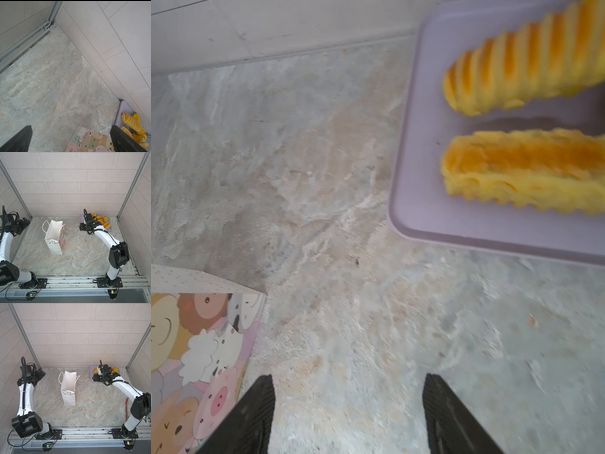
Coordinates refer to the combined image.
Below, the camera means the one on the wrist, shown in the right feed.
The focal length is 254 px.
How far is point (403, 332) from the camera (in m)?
0.27
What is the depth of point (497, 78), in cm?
23.5
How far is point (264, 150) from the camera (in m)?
0.36
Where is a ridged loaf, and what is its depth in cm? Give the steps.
Position in the image: (535, 172)
Edges: (529, 205), (540, 129)
Apparent size = √((540 - 529)² + (205 - 129)²) = 77 px
True size ≈ 6.4 cm
Distance = focal length × true size / apparent size = 254 × 6.4 / 77 = 21.1 cm
